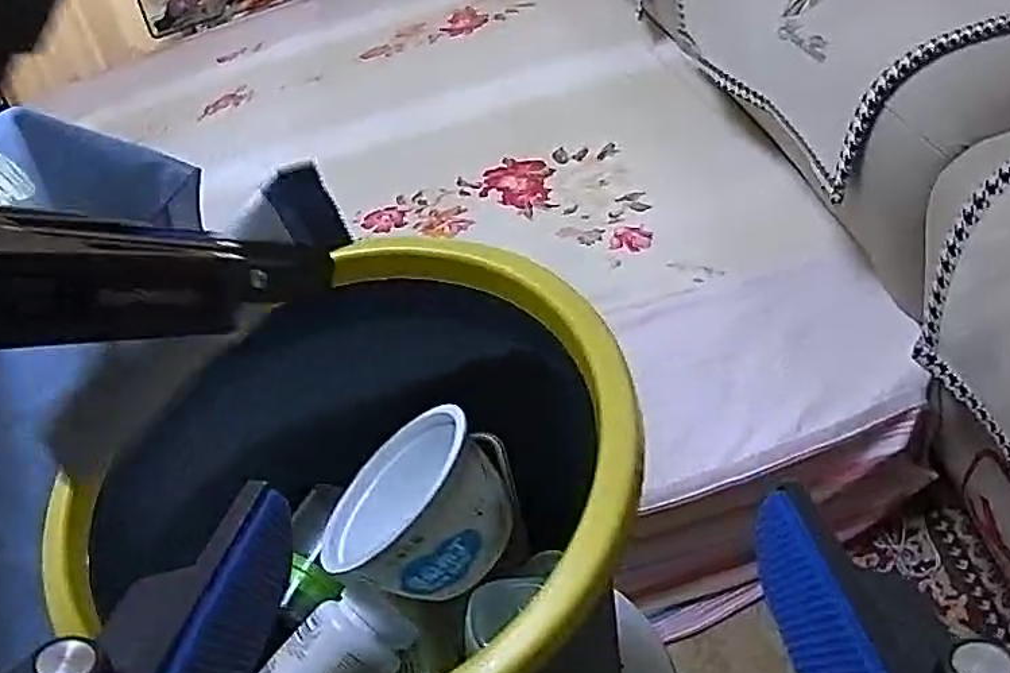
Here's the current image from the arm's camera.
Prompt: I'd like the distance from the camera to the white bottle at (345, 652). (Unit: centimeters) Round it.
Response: Roughly 34 cm from the viewpoint.

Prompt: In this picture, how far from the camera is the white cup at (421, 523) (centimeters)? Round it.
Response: Approximately 33 cm.

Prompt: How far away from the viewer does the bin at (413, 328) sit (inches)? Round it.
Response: The bin at (413, 328) sits about 15 in away.

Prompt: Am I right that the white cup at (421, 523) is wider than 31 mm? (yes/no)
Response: Yes

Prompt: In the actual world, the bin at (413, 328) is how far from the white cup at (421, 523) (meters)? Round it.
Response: Just about 0.10 m.

